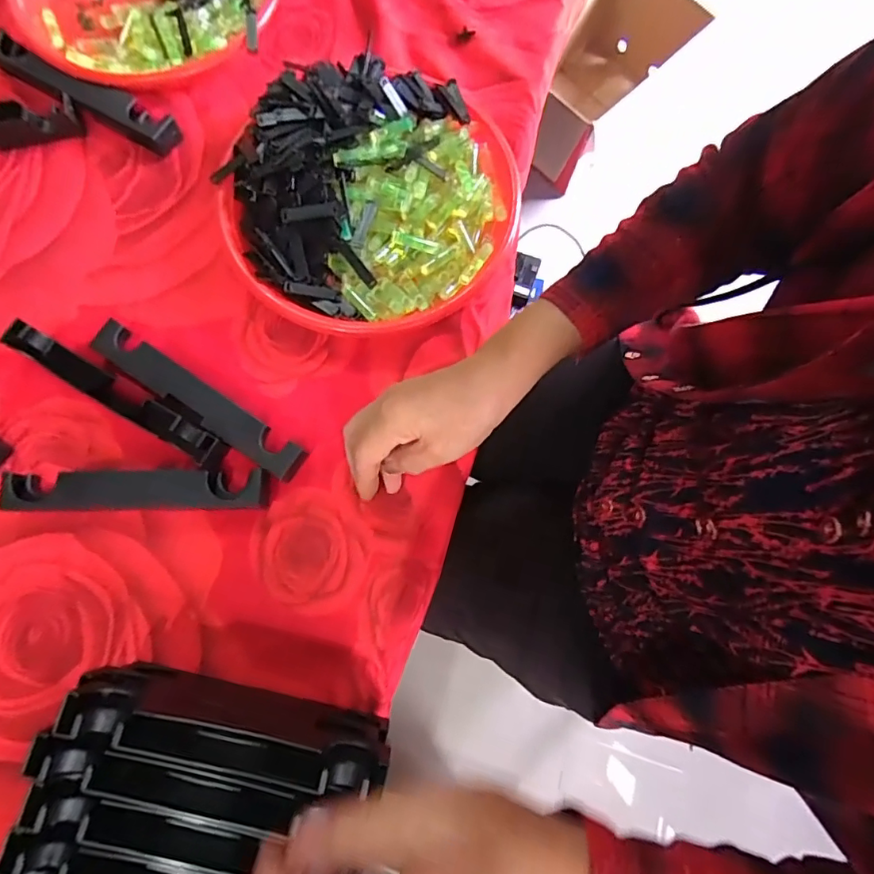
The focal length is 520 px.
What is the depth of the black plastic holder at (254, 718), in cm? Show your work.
Edge pixels: (69, 698), (385, 771)
Real span ≈ 21.7 cm
Span in the image = √((385 − 69)² + (771 − 698)²) = 324 px
Depth = focal length × real span ÷ span in the image = 520 × 21.7 ÷ 324 = 34.8 cm
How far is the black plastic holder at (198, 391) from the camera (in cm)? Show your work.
Edge pixels: (96, 333), (298, 468)
Real span ≈ 19.5 cm
Span in the image = √((298 − 96)² + (468 − 333)²) = 243 px
Depth = focal length × real span ÷ span in the image = 520 × 19.5 ÷ 243 = 41.7 cm
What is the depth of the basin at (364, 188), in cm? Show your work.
Edge pixels: (211, 179), (517, 179)
Real span ≈ 26.0 cm
Span in the image = 517 − 211 = 306 px
Depth = focal length × real span ÷ span in the image = 520 × 26.0 ÷ 306 = 44.2 cm
